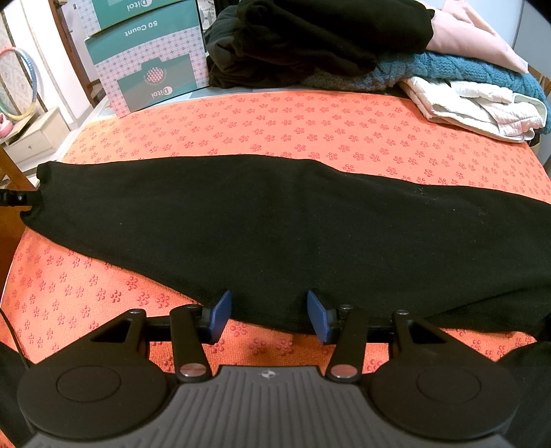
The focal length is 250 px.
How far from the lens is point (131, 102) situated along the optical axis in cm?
31.5

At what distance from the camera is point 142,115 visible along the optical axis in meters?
0.318

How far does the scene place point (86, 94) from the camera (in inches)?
78.80

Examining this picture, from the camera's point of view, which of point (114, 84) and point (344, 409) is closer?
point (344, 409)

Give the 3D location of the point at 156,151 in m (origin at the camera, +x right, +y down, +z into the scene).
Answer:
(-0.127, -0.098, 0.268)

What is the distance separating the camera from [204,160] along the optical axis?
0.235 metres

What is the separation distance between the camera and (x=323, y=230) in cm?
18.0

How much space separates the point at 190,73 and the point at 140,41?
0.095 m

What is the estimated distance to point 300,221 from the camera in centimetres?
18.7

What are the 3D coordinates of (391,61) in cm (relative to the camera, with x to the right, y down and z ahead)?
(16.3, -22.8, 25.2)

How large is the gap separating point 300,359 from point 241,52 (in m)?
0.333

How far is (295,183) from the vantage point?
204mm

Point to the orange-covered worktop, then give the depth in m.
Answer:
[310,131], 0.264 m

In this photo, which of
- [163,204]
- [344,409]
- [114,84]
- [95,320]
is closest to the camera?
[344,409]

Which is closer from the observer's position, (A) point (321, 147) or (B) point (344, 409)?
(B) point (344, 409)

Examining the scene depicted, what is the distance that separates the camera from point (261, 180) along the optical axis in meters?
0.209

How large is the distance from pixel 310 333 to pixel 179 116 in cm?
29.9

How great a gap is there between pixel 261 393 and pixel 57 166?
38.8 cm
